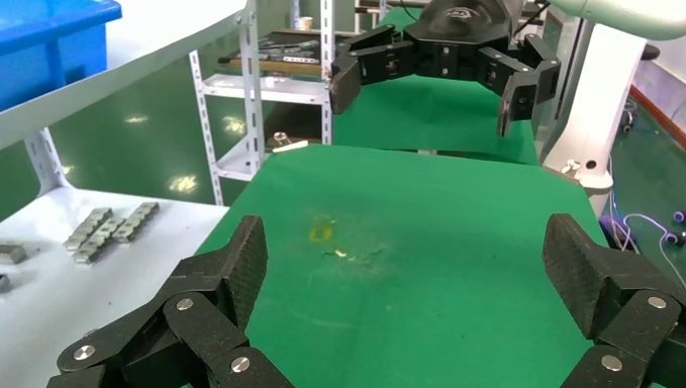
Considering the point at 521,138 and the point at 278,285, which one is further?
the point at 521,138

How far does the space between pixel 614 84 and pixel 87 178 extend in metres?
2.445

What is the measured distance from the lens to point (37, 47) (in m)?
0.339

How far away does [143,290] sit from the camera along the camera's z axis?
2.308 ft

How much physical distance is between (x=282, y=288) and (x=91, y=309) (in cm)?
31.8

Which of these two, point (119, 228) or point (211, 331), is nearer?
point (211, 331)

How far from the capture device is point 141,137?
8.900 ft

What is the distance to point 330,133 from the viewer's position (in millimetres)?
1560

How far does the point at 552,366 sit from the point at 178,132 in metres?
2.681

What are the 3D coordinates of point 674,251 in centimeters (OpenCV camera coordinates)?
(154.2, 26.5, 192.4)

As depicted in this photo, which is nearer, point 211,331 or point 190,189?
point 211,331

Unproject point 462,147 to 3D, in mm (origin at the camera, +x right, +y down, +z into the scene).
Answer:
(415, -163, 1504)

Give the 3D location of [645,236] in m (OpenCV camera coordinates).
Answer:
(1.453, 0.206, 2.003)

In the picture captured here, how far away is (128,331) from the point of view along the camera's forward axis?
10.3 cm

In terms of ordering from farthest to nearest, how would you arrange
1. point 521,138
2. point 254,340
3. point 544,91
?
point 521,138, point 254,340, point 544,91

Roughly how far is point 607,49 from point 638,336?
177.8 cm

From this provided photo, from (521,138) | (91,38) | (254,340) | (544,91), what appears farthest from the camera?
(521,138)

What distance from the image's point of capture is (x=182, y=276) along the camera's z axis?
123 mm

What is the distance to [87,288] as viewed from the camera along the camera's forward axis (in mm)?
707

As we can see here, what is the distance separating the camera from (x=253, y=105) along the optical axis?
79.8 centimetres

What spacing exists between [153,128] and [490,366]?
277.6 centimetres

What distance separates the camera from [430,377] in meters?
0.451

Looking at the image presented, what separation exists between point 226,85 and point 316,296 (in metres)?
1.133
